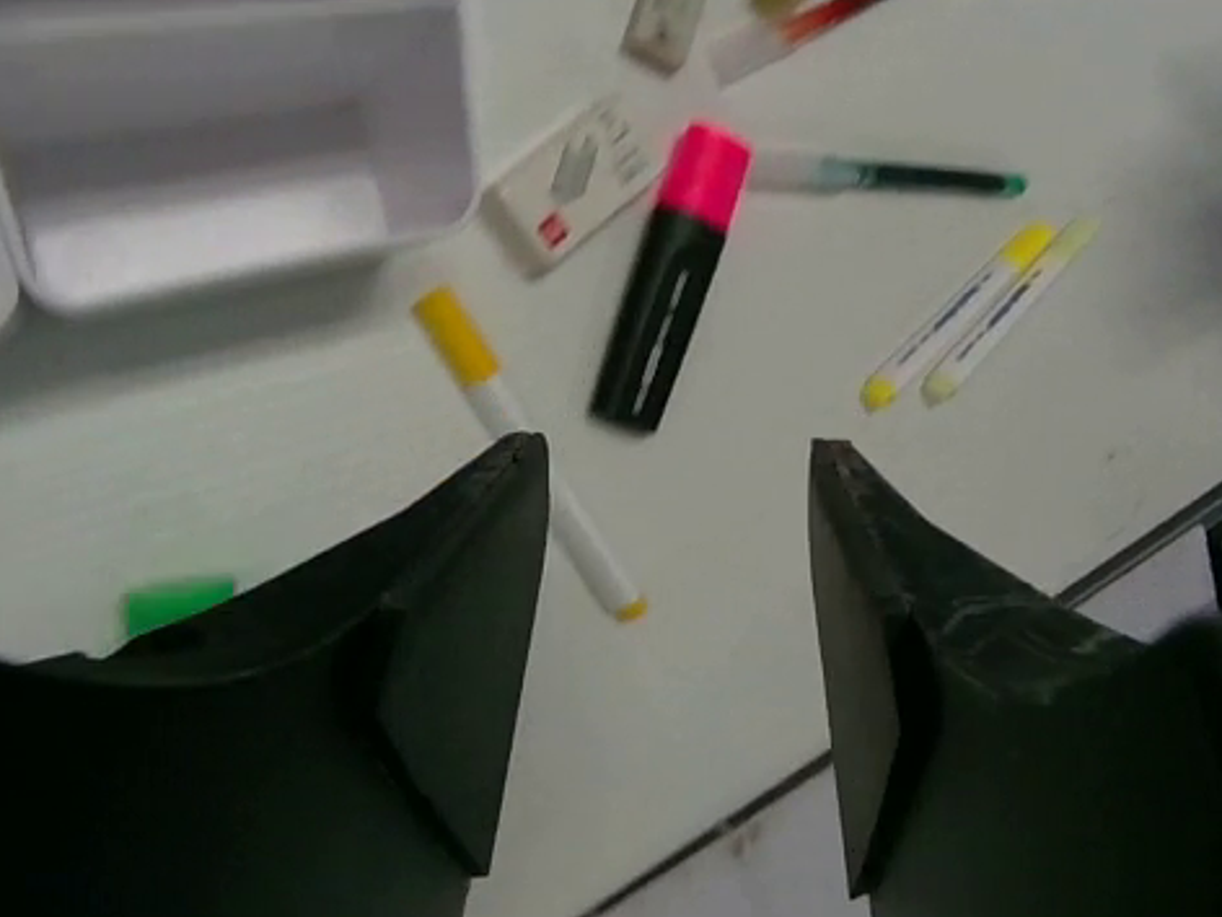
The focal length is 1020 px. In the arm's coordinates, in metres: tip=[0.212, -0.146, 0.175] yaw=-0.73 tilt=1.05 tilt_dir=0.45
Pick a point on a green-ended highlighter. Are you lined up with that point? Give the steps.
Green-ended highlighter: at (777, 167)
Going straight down, the gripper lands at: (366, 426)
Offset right in the picture ≈ 0.143 m
Offset up in the picture ≈ 0.092 m
Picture right, in the arm's axes = (cos(yaw), sin(yaw)) = (cos(-0.73), sin(-0.73)) = (0.745, -0.667)
Picture up, in the arm's axes = (-sin(yaw), cos(yaw)) = (0.667, 0.745)
Move = offset right × picture right + offset up × picture up = 0.143 × (0.745, -0.667) + 0.092 × (0.667, 0.745) = (0.168, -0.027) m
Goal = tip + move = (0.212, -0.146) + (0.168, -0.027) = (0.380, -0.173) m
Length of the move = √(0.168² + (-0.027)²) = 0.170 m
Lined up (within 0.02 m)? 0.170 ≥ 0.02, so no
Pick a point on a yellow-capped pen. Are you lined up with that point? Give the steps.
Yellow-capped pen: at (1026, 244)
Going straight down, the gripper lands at: (366, 426)
Offset right in the picture ≈ 0.274 m
Offset up in the picture ≈ 0.075 m
Picture right, in the arm's axes = (cos(yaw), sin(yaw)) = (cos(-0.73), sin(-0.73)) = (0.745, -0.667)
Picture up, in the arm's axes = (-sin(yaw), cos(yaw)) = (0.667, 0.745)
Move = offset right × picture right + offset up × picture up = 0.274 × (0.745, -0.667) + 0.075 × (0.667, 0.745) = (0.254, -0.127) m
Goal = tip + move = (0.212, -0.146) + (0.254, -0.127) = (0.466, -0.273) m
Length of the move = √(0.254² + (-0.127)²) = 0.284 m
Lined up (within 0.02 m)? 0.284 ≥ 0.02, so no
